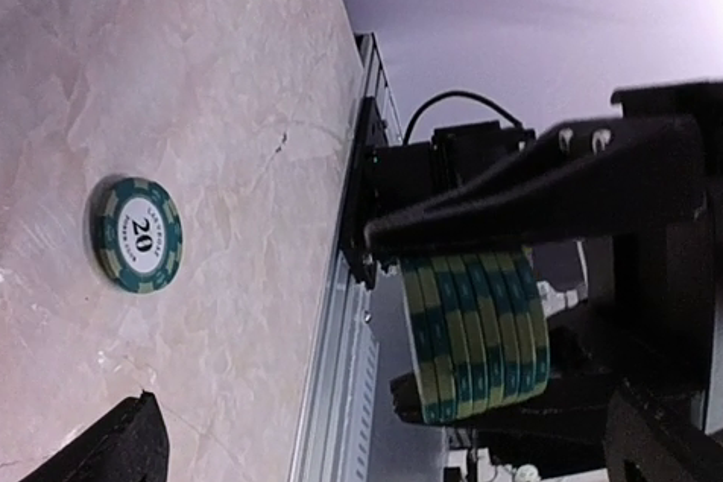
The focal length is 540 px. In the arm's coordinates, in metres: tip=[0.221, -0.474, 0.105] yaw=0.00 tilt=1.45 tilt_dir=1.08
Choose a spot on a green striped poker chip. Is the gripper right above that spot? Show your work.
Green striped poker chip: at (137, 227)
Spot straight below the gripper: (383, 429)
Offset right in the image ≈ 0.019 m (measured in the arm's xy plane; from this camera angle, the point appears left of the landing spot)
Offset up in the image ≈ 0.068 m
Image right, in the arm's axes = (cos(yaw), sin(yaw)) = (cos(0.00), sin(0.00)) = (1.000, 0.000)
Image up, in the arm's axes = (-sin(yaw), cos(yaw)) = (0.000, 1.000)
Move = offset right × image right + offset up × image up = 0.019 × (1.000, 0.000) + 0.068 × (0.000, 1.000) = (0.019, 0.068) m
New position = tip + move = (0.221, -0.474) + (0.019, 0.068) = (0.240, -0.406) m
Distance to move = √(0.019² + 0.068²) = 0.071 m
Lined up (within 0.02 m)? 0.071 ≥ 0.02, so no
